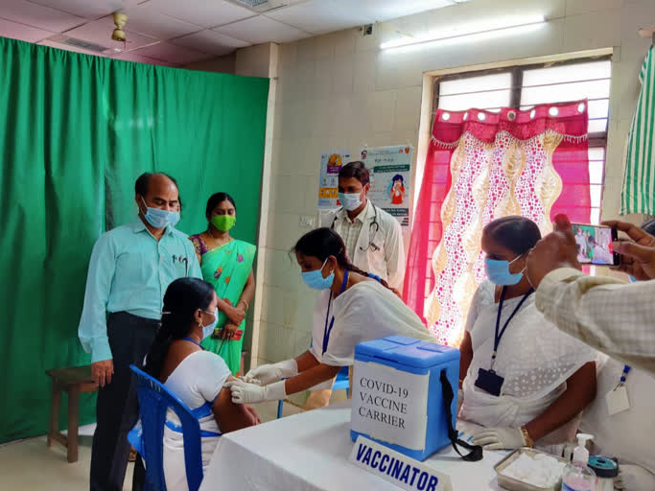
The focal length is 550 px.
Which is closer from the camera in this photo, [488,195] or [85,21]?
[488,195]

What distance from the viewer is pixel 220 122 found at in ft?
13.1

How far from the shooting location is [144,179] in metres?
2.61

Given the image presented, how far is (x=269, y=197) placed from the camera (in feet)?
14.4

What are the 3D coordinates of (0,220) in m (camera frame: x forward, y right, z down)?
(3.12, -1.83, -0.14)

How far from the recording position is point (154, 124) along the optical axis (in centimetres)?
368

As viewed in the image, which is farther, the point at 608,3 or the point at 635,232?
the point at 608,3

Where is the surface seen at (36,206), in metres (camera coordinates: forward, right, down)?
(3.19, -1.67, -0.22)

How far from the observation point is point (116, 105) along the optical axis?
137 inches

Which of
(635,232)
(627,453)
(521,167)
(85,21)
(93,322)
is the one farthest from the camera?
(85,21)

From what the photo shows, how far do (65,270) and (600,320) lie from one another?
318 cm

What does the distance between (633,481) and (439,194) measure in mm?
2259

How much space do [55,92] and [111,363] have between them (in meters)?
1.77

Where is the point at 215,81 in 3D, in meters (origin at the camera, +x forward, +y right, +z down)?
(3.96, -0.80, -1.17)

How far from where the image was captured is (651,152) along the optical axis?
2412 mm

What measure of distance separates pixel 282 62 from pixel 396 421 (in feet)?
11.8

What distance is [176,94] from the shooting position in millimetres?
3777

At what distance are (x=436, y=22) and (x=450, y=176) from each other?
970 millimetres

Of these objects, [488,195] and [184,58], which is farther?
[184,58]

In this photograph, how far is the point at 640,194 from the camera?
2434mm

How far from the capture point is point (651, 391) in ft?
4.32

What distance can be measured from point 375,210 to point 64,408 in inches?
87.5

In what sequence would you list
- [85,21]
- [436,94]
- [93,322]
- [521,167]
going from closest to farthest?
1. [93,322]
2. [521,167]
3. [436,94]
4. [85,21]
